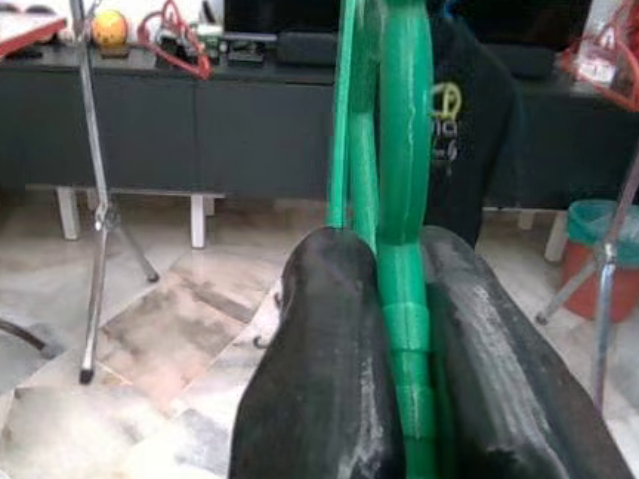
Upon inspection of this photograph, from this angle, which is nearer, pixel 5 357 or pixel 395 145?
pixel 395 145

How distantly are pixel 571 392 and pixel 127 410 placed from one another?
119.9 cm

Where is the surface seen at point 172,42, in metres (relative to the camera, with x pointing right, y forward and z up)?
(-0.404, 1.633, 0.537)

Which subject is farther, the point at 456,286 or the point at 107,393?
the point at 107,393

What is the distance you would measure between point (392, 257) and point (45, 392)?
126.5 cm

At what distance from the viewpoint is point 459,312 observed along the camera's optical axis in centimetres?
7.2

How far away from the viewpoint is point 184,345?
1.351m

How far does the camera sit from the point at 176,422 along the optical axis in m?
1.127

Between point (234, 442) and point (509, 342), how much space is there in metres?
0.032

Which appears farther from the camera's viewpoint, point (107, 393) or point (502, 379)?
point (107, 393)

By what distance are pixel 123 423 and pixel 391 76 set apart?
1.167 m

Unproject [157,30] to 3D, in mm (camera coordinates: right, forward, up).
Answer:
(-447, 1643, 573)

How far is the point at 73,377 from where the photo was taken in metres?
1.216

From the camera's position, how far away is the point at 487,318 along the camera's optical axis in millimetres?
70

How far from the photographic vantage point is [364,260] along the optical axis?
0.081 meters

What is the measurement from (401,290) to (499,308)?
0.012m

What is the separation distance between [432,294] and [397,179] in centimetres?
1.5

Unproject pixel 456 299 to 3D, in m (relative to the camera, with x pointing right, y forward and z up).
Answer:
(0.017, 0.074, -0.008)

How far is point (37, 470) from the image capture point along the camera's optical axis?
98.8cm

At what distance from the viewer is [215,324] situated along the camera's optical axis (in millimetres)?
1434

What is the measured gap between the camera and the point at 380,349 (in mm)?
66
